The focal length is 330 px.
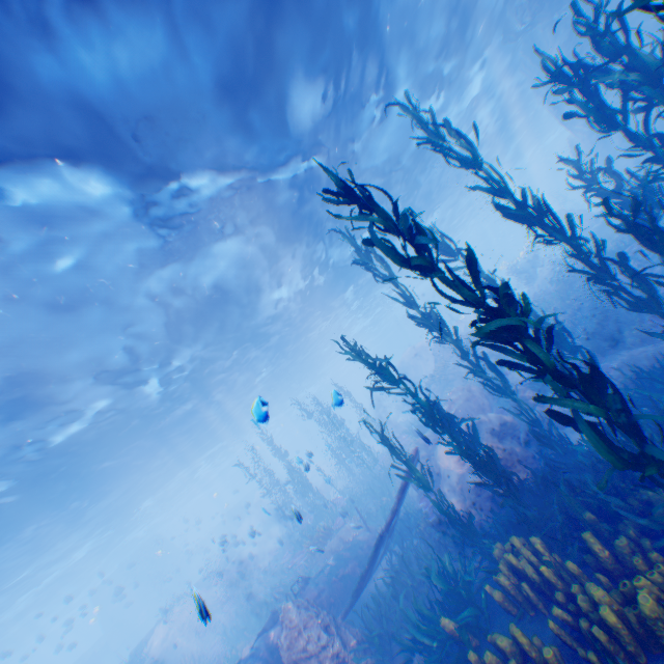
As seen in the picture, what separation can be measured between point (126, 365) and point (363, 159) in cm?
1427

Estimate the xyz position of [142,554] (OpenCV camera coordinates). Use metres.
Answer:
(-24.88, 29.24, 43.62)

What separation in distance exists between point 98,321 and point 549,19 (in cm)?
2390

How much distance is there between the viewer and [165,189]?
9.48 m

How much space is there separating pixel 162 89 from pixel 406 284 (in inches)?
1754

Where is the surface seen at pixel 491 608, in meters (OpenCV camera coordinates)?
(2.87, 4.98, 5.98)

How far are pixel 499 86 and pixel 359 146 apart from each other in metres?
12.8

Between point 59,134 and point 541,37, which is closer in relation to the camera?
point 59,134

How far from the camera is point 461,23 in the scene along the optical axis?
1332cm

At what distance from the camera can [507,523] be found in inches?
286

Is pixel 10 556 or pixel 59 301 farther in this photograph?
pixel 10 556

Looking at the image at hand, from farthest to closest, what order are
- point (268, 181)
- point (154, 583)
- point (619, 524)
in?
point (154, 583) > point (268, 181) > point (619, 524)

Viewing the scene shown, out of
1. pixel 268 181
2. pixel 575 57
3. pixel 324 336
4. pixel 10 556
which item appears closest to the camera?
pixel 575 57

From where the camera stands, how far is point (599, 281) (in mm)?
5832

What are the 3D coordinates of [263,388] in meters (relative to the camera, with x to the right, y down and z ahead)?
(-7.21, 5.91, 34.72)

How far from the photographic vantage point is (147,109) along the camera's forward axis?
25.1ft

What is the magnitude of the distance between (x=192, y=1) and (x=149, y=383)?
607 inches

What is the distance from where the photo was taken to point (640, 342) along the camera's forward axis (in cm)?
1058

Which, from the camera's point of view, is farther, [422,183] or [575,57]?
[422,183]

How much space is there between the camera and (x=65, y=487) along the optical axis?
19.1 m

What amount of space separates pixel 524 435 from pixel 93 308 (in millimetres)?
15149

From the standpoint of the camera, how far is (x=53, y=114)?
653 cm

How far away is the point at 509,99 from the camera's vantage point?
2327cm
